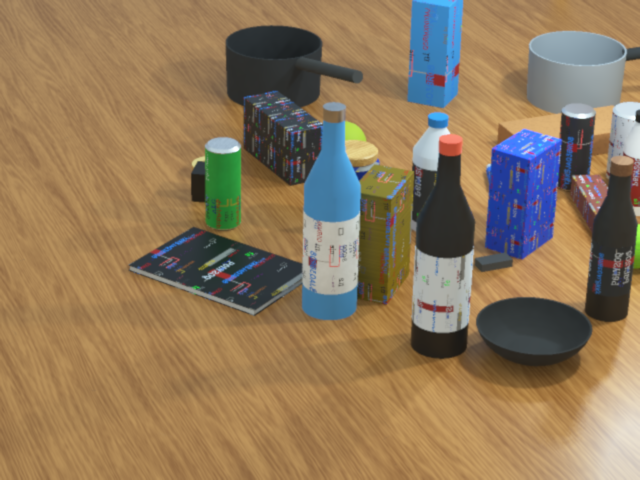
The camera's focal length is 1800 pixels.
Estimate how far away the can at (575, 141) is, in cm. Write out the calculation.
Actual size ≈ 11.3 cm
Edges: (573, 175), (579, 103)
Size in the image = √((579 - 573)² + (175 - 103)²) = 72 px
Distance = focal length · actual size / size in the image = 1800 · 11.3 / 72 = 282.5 cm
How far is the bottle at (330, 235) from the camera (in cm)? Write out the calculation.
Actual size ≈ 30.6 cm
Edges: (328, 319), (335, 102)
Size in the image = √((335 - 328)² + (319 - 102)²) = 217 px
Distance = focal length · actual size / size in the image = 1800 · 30.6 / 217 = 253.8 cm
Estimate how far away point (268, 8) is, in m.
3.58
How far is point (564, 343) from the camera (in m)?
2.41
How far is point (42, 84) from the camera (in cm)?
320.4
